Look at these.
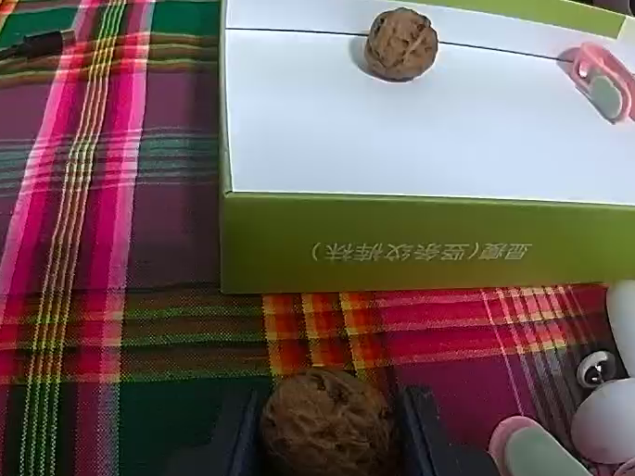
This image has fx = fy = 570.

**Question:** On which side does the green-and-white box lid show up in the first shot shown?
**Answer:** right

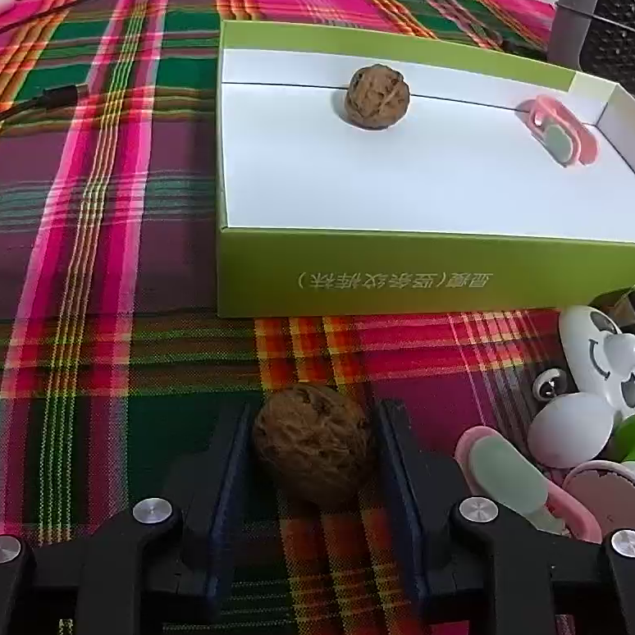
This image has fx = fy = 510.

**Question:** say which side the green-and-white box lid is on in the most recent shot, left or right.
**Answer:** right

